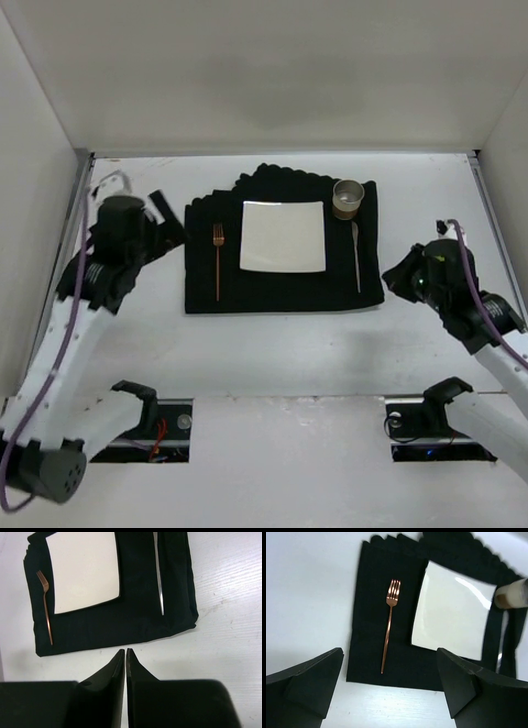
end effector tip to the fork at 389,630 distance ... 0.231 m
